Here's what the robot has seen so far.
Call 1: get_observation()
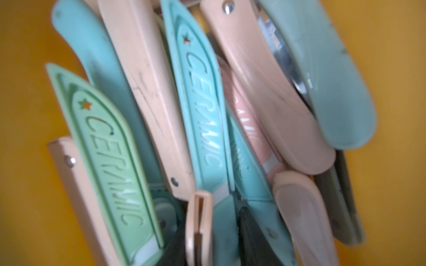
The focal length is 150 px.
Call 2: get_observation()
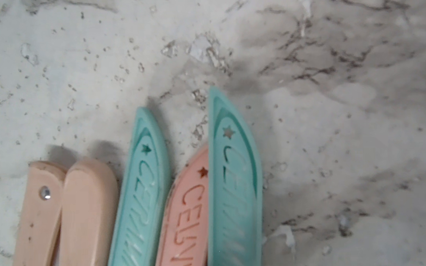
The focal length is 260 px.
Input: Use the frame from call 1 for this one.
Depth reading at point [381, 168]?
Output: 68 millimeters or so.
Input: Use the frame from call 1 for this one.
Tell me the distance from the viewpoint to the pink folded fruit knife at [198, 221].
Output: Estimated at 65 millimeters.
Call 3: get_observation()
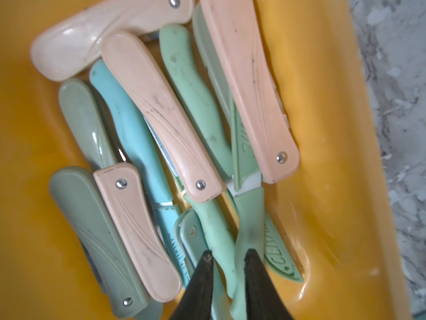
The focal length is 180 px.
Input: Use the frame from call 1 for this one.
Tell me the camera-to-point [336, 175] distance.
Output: I'd estimate 81 millimeters.
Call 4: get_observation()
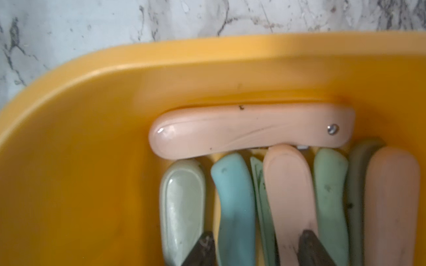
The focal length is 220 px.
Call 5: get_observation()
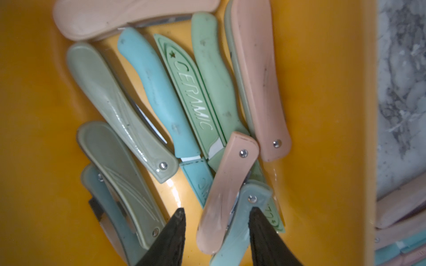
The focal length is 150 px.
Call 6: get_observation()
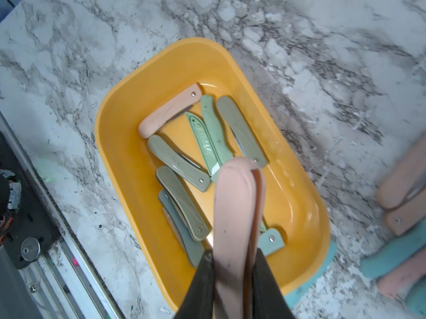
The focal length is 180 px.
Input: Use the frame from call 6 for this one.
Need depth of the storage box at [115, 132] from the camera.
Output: I'd estimate 219 millimeters.
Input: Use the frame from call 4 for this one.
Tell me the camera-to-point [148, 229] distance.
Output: Looks like 117 millimeters.
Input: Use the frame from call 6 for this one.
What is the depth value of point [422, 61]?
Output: About 191 millimeters.
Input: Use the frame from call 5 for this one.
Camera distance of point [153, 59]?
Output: Its depth is about 98 millimeters.
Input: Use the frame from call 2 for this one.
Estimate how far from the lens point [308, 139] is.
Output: I'd estimate 93 millimeters.
